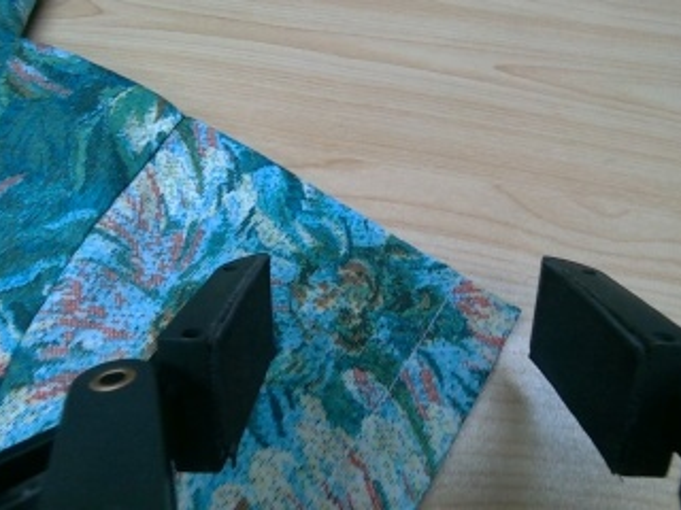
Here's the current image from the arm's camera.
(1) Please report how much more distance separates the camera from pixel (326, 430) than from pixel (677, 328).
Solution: Approximately 4.0 cm.
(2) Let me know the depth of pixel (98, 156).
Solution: Approximately 13.8 cm.
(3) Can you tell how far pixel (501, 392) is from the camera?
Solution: Approximately 11.0 cm.
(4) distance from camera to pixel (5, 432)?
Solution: Approximately 10.5 cm.
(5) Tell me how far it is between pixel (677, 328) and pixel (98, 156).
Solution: Approximately 14.6 cm.
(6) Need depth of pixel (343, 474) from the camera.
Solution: Approximately 10.0 cm.
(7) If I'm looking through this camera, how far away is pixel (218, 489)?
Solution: Approximately 10.1 cm.
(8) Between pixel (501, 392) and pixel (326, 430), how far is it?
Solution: Approximately 4.3 cm.
